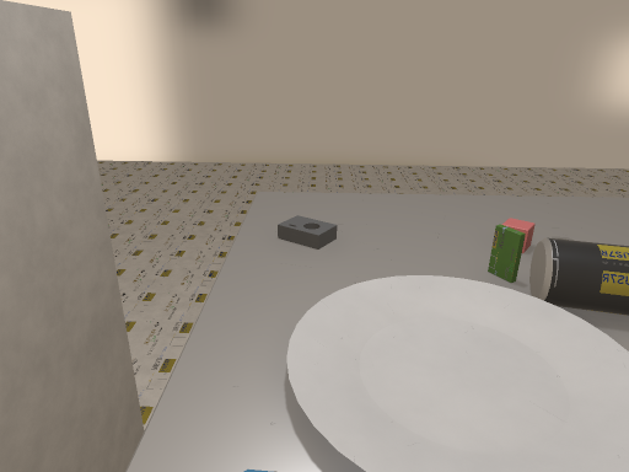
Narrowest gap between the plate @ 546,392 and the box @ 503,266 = 5.2 centimetres
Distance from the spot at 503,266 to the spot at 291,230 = 25.8 centimetres
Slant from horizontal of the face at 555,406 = 0°
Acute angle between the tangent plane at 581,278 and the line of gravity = 19°
